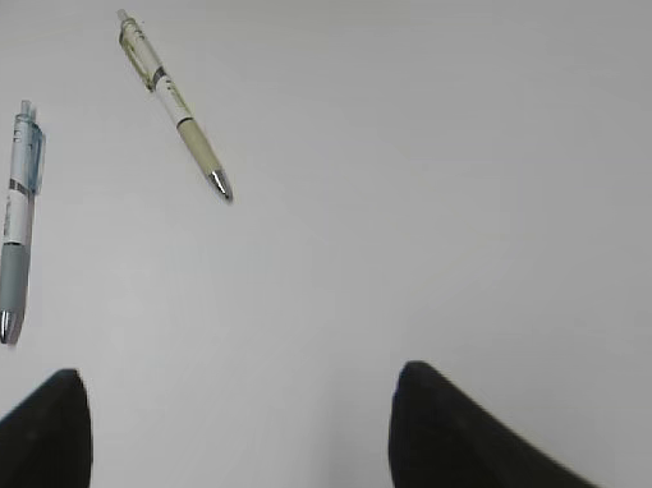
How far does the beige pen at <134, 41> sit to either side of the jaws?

left 5.9 cm

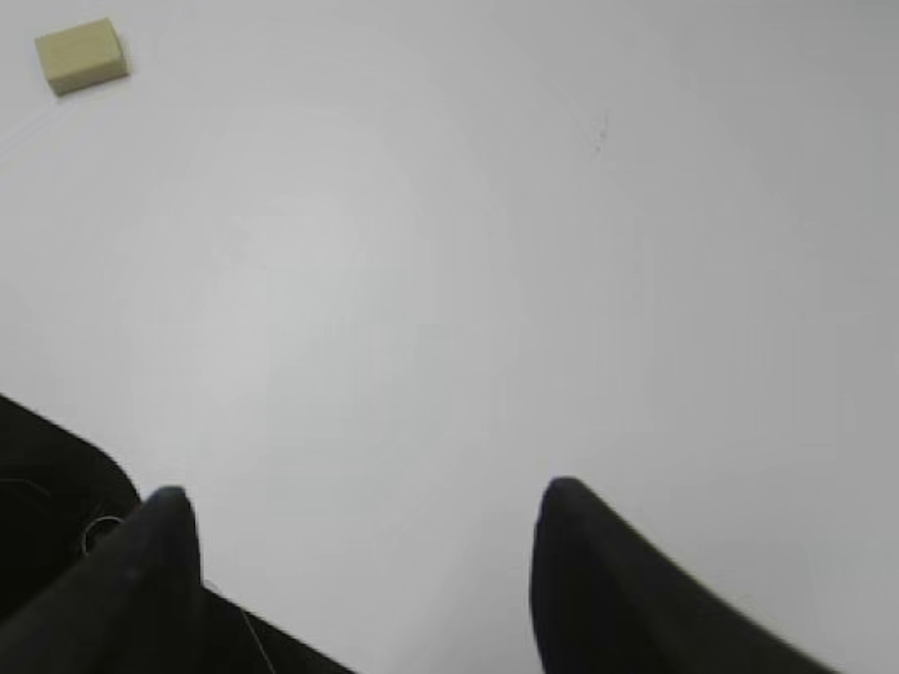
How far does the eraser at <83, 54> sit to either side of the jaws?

left 10.9 cm

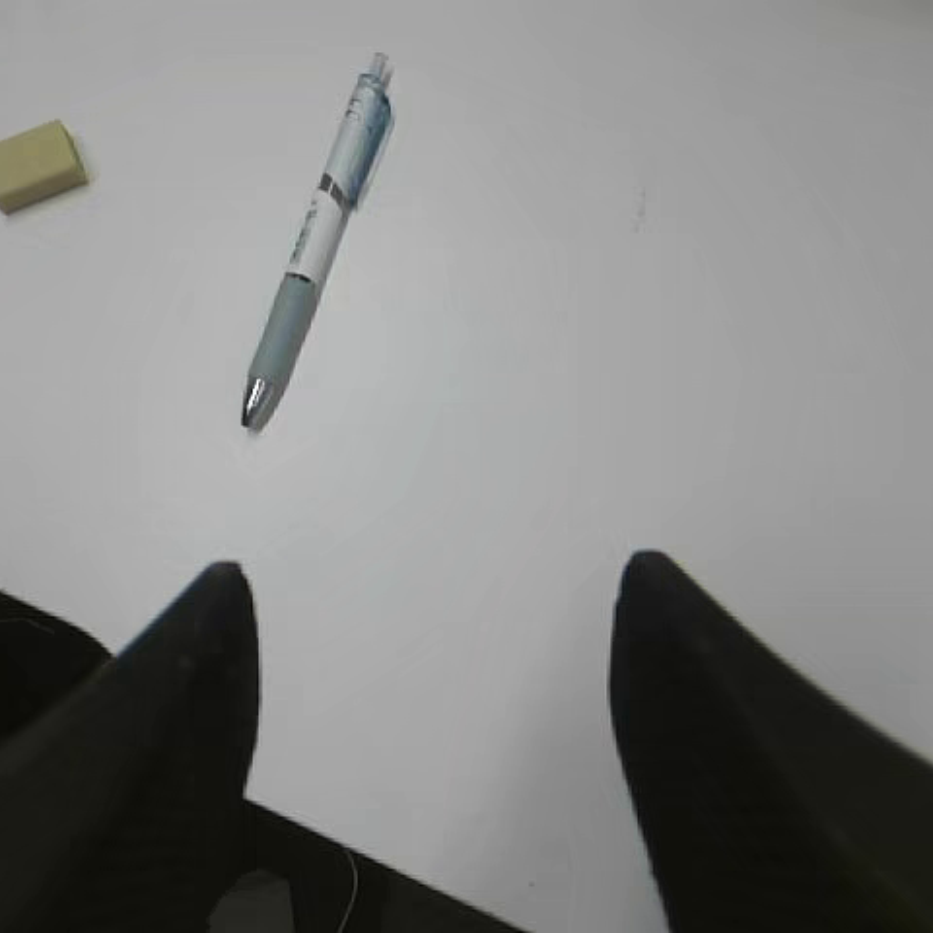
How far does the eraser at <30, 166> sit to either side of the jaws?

left 13.6 cm

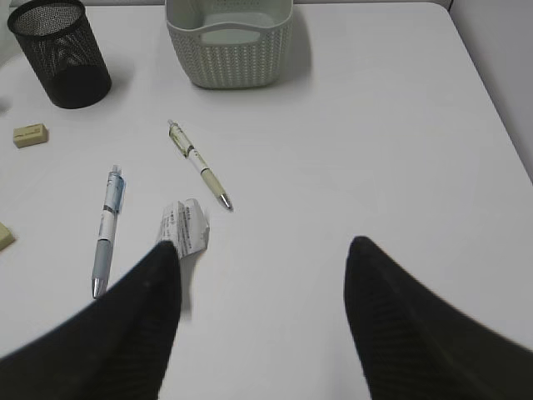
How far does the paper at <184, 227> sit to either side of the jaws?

left 6.7 cm

